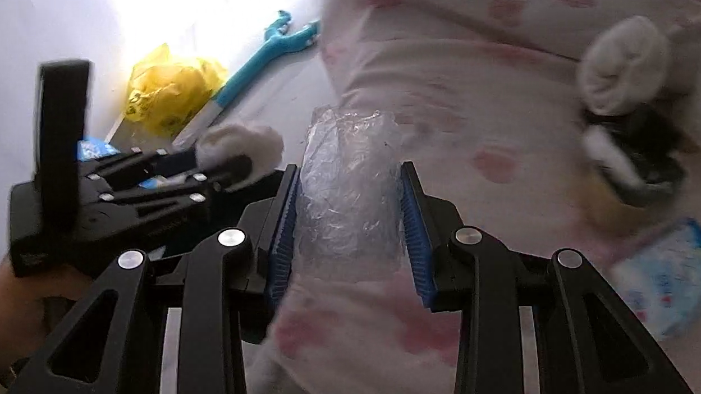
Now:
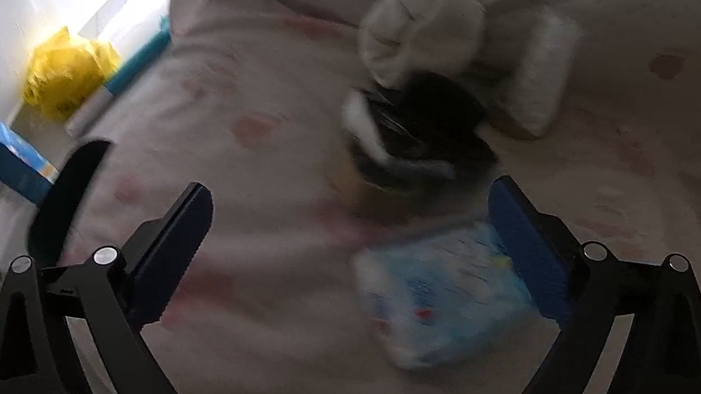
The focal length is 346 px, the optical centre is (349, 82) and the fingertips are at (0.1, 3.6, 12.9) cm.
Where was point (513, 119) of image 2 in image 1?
[689, 137]
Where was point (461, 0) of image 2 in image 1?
[659, 38]
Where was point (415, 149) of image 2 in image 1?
[652, 173]
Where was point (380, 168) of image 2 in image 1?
[629, 190]
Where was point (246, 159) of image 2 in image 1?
[500, 192]
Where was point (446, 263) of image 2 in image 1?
[673, 259]
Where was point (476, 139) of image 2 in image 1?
[667, 157]
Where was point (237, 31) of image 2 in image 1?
[429, 58]
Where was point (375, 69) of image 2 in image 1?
[595, 99]
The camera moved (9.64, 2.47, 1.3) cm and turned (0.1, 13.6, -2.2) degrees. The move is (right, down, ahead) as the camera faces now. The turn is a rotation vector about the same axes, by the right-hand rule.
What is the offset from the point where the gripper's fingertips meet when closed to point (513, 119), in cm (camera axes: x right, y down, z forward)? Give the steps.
Same point in image 1: (689, 137)
Lens distortion: too large to triangulate
Depth by eye ≈ 18.9 cm
Right of the camera ≈ 9.7 cm
Down from the camera ≈ 2.2 cm
From the fingertips = (right, down, depth) - fingertips = (9.7, 2.2, 18.9) - (0.1, 3.6, 12.9) = (9.6, -1.4, 6.0) cm
Between the fingers? no
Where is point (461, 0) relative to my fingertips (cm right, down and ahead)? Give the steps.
Same point in image 1: (659, 38)
Lens distortion: too large to triangulate
Depth by eye ≈ 18.2 cm
Right of the camera ≈ 6.2 cm
Down from the camera ≈ -4.6 cm
From the fingertips = (right, down, depth) - fingertips = (6.2, -4.6, 18.2) - (0.1, 3.6, 12.9) = (6.1, -8.2, 5.3) cm
Between the fingers? no
